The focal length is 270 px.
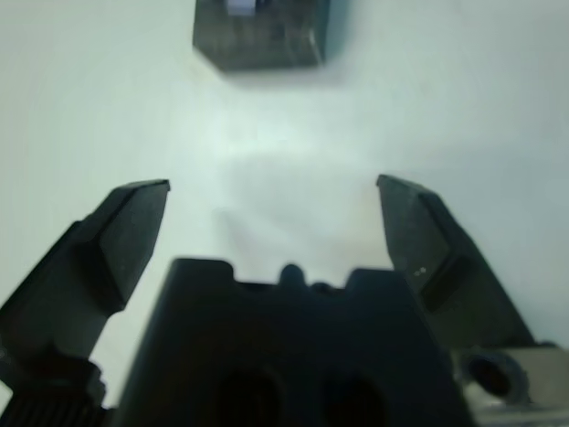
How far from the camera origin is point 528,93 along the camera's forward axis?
11.0 cm

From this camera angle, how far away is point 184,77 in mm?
143

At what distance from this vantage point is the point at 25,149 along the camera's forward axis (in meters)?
0.168

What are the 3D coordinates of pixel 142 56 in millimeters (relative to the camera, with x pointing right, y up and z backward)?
(-80, 89, -148)

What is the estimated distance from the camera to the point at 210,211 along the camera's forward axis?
14.0 cm

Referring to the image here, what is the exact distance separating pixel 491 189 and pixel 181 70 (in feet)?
0.519

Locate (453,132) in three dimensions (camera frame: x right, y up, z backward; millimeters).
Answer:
(71, 34, -116)

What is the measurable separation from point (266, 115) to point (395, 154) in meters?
0.063

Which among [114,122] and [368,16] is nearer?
[368,16]

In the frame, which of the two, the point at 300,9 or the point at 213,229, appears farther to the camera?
the point at 213,229

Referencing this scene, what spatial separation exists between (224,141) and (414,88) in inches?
3.57

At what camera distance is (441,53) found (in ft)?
0.383

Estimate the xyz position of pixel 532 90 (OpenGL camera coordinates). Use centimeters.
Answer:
(9.9, 4.9, -11.0)

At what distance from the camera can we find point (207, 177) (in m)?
0.140

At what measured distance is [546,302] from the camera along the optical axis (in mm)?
110

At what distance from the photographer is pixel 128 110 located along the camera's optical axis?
0.150 meters

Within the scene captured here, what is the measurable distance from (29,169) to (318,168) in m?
0.187

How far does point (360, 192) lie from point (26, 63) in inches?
9.10

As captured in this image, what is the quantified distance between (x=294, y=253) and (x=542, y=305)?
0.103m

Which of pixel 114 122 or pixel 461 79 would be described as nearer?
pixel 461 79

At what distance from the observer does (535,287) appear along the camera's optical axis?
11.1 cm
